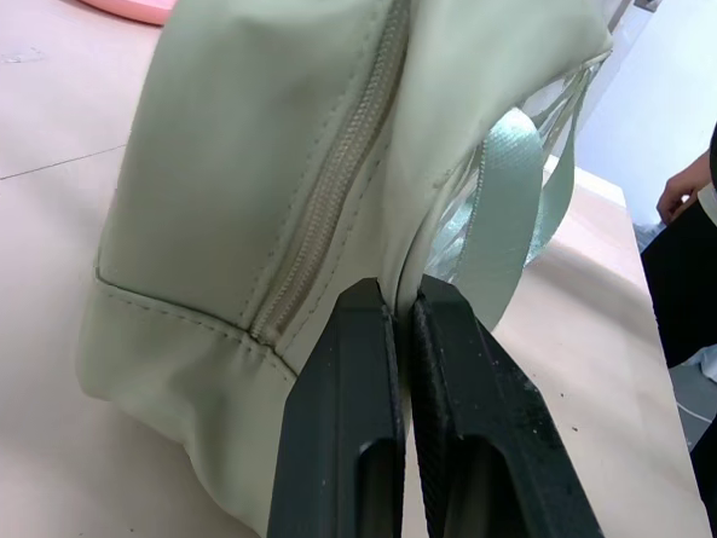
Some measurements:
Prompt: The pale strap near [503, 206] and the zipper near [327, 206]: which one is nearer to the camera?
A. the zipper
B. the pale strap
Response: A.

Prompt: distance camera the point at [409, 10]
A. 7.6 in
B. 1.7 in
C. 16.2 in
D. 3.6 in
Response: D.

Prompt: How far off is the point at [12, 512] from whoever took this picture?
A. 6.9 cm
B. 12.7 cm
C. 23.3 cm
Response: B.

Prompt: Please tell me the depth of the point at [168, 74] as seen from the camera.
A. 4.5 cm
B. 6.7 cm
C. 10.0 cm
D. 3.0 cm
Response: C.

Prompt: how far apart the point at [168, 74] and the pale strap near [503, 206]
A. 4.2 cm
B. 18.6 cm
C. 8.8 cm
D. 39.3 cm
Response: C.

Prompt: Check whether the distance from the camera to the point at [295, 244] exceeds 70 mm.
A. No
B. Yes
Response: B.

